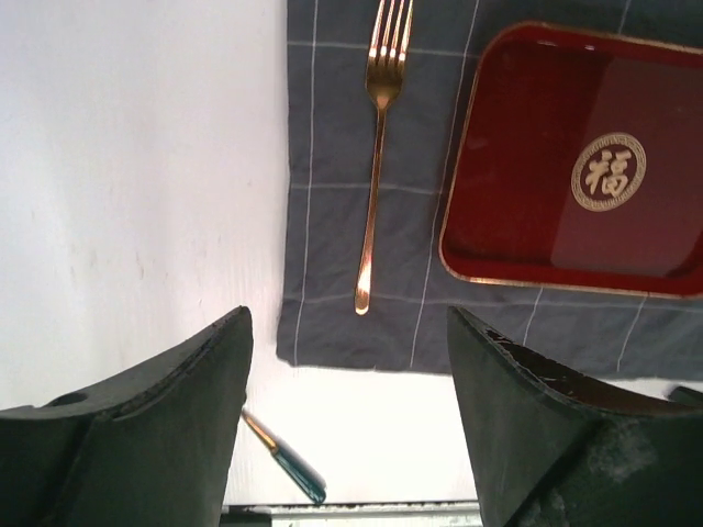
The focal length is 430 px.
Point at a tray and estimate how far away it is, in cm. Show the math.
Location: (577, 192)
Endpoints: (569, 287), (588, 32)
Span in pixels = sqrt((588 - 569)**2 + (287 - 32)**2) = 256 px
Physical span ~ 17.4 cm
Distance = focal length * physical span / span in pixels = 430 * 17.4 / 256 = 29.2 cm
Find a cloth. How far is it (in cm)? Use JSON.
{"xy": [606, 335], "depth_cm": 36.7}
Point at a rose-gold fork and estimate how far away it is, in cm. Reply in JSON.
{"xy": [385, 66], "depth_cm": 26.2}
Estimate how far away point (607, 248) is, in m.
0.332
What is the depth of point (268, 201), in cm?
29.8
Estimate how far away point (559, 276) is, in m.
0.328
